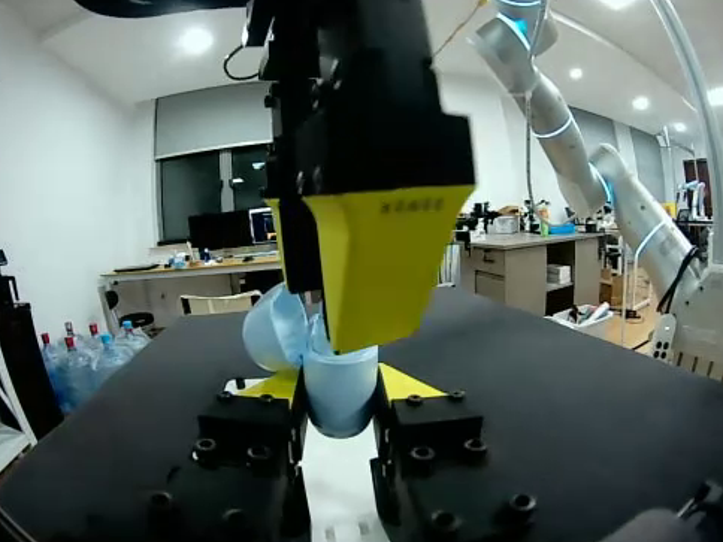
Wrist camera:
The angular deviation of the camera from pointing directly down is 80°.
